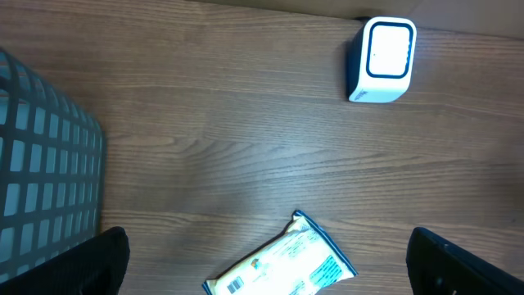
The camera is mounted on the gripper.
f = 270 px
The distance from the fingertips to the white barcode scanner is 42 cm.
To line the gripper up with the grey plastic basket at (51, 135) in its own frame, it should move 22 cm left and 3 cm down.
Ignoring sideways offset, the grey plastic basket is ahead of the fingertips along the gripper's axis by 18 cm.
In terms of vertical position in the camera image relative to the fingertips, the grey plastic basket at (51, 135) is further up.
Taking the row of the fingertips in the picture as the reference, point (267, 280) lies below it.
